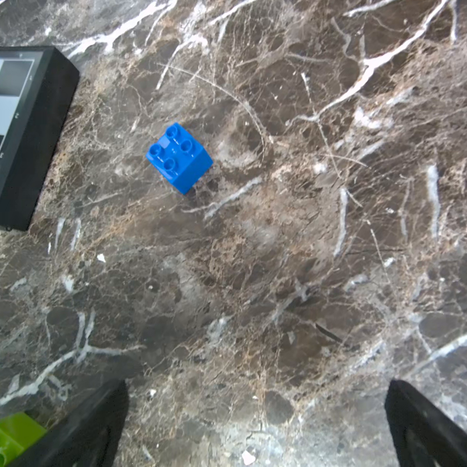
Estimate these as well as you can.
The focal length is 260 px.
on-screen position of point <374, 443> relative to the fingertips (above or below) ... below
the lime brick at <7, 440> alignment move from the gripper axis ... left: 0.152 meters, down: 0.087 meters
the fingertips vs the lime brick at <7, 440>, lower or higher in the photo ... higher
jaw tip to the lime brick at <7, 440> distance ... 0.178 meters
